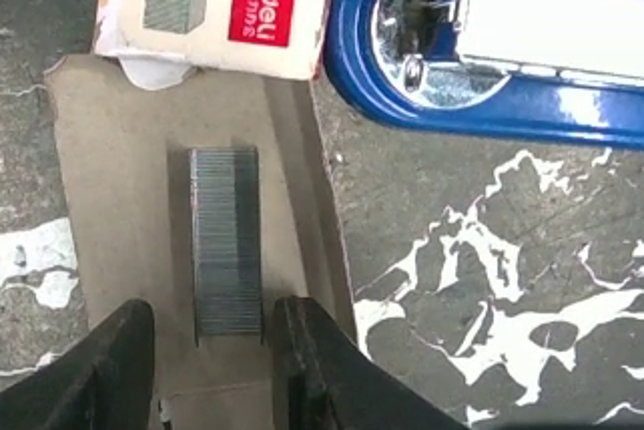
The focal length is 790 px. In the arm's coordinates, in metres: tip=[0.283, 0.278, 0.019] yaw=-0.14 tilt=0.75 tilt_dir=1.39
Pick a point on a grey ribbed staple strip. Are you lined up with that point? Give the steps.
Grey ribbed staple strip: at (225, 260)
Where the gripper would land if lowered vertically: (213, 308)
Error right in the picture: about 0.003 m
Error up in the picture: about 0.009 m
Picture right, in the arm's axes = (cos(yaw), sin(yaw)) = (cos(-0.14), sin(-0.14)) = (0.990, -0.140)
Picture up, in the arm's axes = (-sin(yaw), cos(yaw)) = (0.140, 0.990)
Move = error right * picture right + error up * picture up = 0.003 * (0.990, -0.140) + 0.009 * (0.140, 0.990) = (0.004, 0.008) m
Target = tip + move = (0.283, 0.278) + (0.004, 0.008) = (0.287, 0.286) m
Distance to move = sqrt(0.004^2 + 0.008^2) = 0.009 m
Lined up (within 0.02 m)? 0.009 < 0.02, so yes
